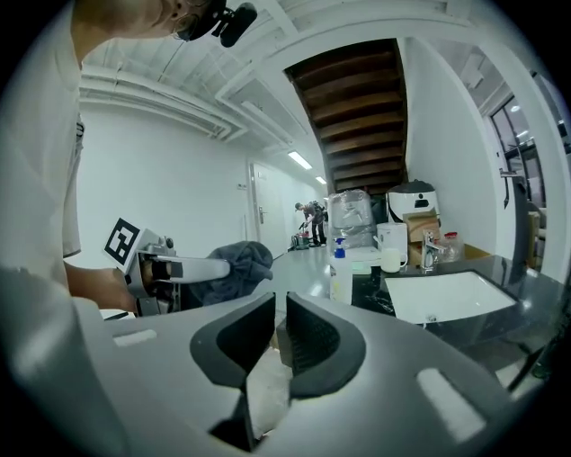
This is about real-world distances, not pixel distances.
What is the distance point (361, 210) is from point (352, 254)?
0.55 m

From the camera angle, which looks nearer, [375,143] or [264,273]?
[264,273]

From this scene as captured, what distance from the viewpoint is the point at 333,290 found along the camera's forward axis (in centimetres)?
36.5

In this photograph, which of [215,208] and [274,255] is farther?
[274,255]

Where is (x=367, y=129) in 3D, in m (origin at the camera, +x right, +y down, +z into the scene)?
(1.113, -1.337, 1.440)

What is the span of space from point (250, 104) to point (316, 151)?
6.702 feet

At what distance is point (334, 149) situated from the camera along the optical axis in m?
1.78

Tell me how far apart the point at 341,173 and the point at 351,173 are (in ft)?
0.56

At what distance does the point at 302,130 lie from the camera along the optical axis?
6.895 feet

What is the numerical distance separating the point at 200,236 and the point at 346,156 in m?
2.42

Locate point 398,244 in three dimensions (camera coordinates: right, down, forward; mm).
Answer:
(961, 136, 967)

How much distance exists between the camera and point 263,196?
2.66 meters

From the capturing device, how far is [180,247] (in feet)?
4.41

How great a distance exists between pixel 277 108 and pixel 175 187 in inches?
69.03

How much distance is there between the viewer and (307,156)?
318.4 cm

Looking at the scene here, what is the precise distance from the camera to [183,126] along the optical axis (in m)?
1.30

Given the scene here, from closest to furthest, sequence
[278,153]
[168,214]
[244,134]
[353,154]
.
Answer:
[168,214] → [353,154] → [244,134] → [278,153]

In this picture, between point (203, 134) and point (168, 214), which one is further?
point (203, 134)

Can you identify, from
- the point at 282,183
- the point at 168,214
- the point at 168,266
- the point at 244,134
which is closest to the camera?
the point at 168,266

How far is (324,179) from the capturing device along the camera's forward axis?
180.36 inches

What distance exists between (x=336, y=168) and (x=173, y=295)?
2.50m

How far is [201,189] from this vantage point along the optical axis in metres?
1.61

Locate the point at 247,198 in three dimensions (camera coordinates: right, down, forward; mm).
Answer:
(-668, -534, 2328)
